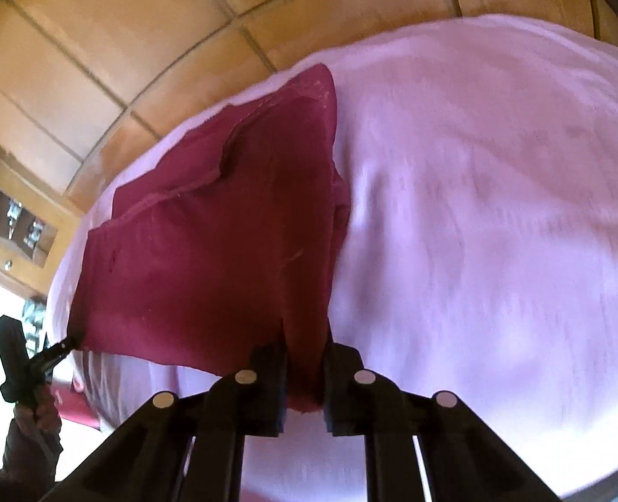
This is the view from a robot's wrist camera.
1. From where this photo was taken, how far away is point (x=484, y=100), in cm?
18.7 cm
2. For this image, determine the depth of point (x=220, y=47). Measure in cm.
41.2 cm
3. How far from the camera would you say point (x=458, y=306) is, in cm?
13.9 cm
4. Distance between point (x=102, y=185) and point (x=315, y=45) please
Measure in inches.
37.1 in
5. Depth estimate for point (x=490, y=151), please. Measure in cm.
16.7 cm
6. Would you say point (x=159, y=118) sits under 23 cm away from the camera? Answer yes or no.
no
